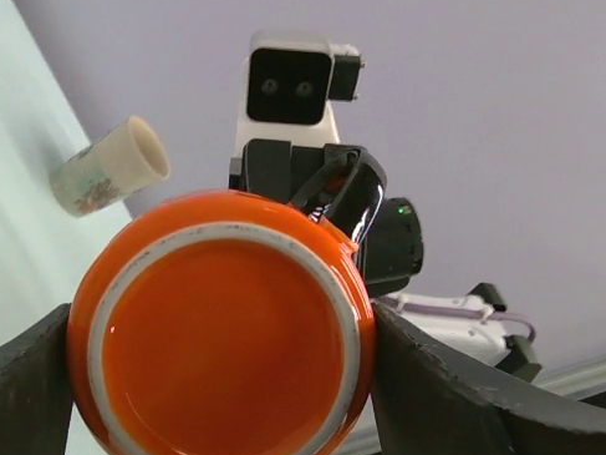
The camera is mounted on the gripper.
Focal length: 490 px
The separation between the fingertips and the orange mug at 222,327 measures 25 mm.
